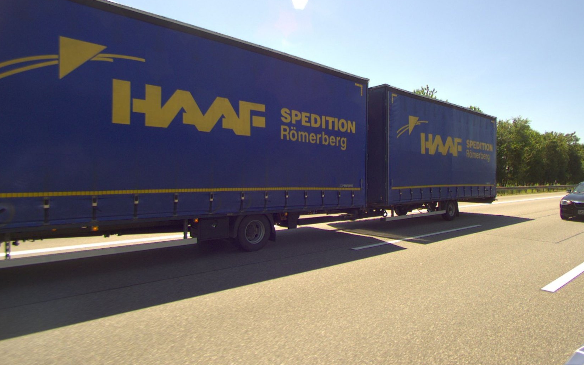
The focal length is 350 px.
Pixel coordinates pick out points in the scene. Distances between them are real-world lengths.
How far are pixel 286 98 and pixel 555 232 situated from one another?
26.1 feet

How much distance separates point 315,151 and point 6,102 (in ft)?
17.5

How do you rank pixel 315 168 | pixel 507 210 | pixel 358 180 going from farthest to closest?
1. pixel 507 210
2. pixel 358 180
3. pixel 315 168

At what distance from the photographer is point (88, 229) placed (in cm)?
574

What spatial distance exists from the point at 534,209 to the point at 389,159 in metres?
10.5

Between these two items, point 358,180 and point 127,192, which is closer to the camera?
point 127,192

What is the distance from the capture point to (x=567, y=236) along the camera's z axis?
338 inches

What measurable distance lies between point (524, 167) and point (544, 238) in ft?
158

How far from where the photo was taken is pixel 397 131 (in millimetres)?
9881

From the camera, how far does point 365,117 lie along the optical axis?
900 centimetres

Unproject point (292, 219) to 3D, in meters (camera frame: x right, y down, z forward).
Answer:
(0.01, 0.90, 8.81)

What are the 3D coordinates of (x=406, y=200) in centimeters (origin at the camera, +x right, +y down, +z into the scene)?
(334, 50, 1019)

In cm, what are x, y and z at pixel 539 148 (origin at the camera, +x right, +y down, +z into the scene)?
(3587, -482, 4972)

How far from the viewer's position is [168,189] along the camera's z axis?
5850 millimetres

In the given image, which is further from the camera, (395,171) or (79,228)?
(395,171)

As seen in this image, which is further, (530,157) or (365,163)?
(530,157)

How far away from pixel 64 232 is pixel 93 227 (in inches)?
27.5

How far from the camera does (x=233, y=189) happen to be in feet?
21.6

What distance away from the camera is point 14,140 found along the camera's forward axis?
15.3ft

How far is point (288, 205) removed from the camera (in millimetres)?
7501

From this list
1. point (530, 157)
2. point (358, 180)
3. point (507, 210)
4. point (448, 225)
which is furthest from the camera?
point (530, 157)

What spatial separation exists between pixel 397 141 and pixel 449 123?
3182 mm

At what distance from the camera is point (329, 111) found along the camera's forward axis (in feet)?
26.9
